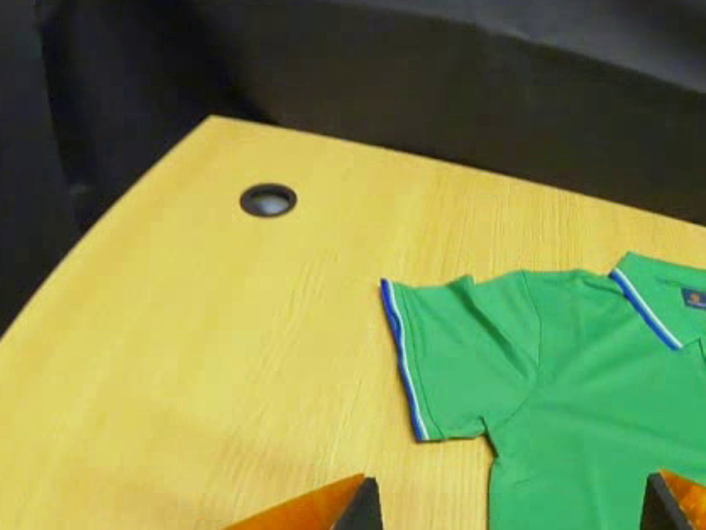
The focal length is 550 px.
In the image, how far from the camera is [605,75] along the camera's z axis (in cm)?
46.8

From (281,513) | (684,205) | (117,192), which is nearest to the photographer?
(281,513)

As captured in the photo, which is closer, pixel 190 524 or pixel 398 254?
pixel 190 524

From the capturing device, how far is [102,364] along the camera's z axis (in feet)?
1.166

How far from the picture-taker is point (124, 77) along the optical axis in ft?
1.975

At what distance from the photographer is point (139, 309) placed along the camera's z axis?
0.401 meters

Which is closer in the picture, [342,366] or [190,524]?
[190,524]

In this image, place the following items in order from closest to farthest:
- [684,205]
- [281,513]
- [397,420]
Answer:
[281,513]
[397,420]
[684,205]

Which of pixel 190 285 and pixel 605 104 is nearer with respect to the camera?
pixel 190 285

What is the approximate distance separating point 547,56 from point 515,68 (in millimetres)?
36

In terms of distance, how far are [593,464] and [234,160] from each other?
48.6cm

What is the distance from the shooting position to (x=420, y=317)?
0.413m

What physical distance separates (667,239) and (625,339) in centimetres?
21.2

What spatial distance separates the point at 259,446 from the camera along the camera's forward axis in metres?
0.317

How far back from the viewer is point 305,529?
4.66 inches

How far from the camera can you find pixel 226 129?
638 millimetres

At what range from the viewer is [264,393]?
35.0 cm

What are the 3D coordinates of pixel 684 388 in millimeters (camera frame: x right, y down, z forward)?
(254, 114, 356)

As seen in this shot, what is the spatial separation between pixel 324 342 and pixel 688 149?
1.463ft

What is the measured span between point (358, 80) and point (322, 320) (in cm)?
30.7

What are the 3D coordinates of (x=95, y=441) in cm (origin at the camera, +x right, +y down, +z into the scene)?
(-17.6, 12.1, 30.6)

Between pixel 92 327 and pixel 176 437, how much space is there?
0.128m

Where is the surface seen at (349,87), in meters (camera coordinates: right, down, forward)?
(-0.013, -0.216, 0.563)
